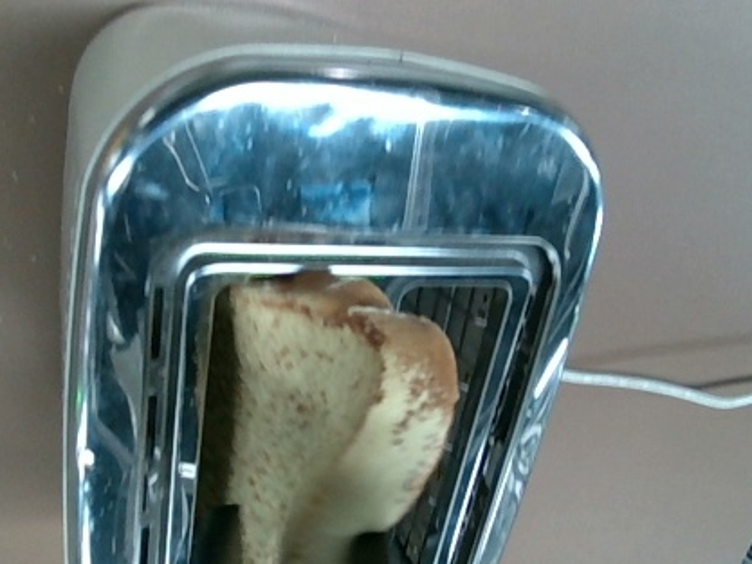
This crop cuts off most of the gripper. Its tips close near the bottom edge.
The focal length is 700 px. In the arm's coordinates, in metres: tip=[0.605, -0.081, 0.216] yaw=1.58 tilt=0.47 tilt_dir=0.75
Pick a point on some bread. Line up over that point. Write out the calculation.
Bread: at (330, 402)
Going straight down, the gripper lands at: (295, 543)
Gap right in the picture ~ 0.007 m
Gap up in the picture ~ 0.043 m
Picture right, in the arm's axes = (cos(yaw), sin(yaw)) = (cos(1.58), sin(1.58)) = (-0.009, 1.000)
Picture up, in the arm's axes = (-sin(yaw), cos(yaw)) = (-1.000, -0.009)
Move = gap right * picture right + gap up * picture up = 0.007 * (-0.009, 1.000) + 0.043 * (-1.000, -0.009) = (-0.043, 0.007) m
Target = tip + move = (0.605, -0.081) + (-0.043, 0.007) = (0.562, -0.074) m
Length of the move = sqrt((-0.043)**2 + 0.007**2) = 0.044 m
Lined up already (within 0.02 m)? 0.044 >= 0.02, so no
